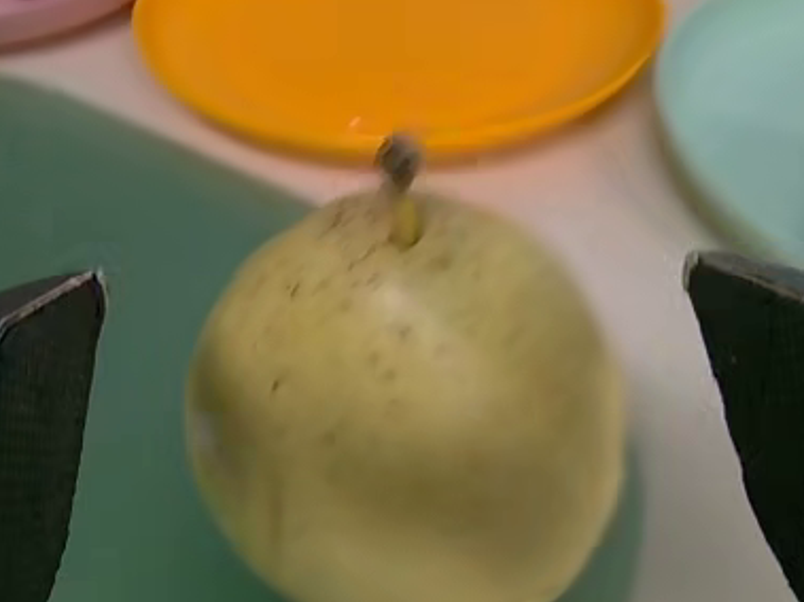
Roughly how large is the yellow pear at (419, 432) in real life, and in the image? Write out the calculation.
Actual span ≈ 6.6 cm
Endpoints: (266, 246), (554, 596)
Apparent span = √((554 - 266)² + (596 - 246)²) = 453 px
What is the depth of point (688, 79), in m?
0.274
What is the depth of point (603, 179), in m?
0.258
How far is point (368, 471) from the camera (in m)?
0.106
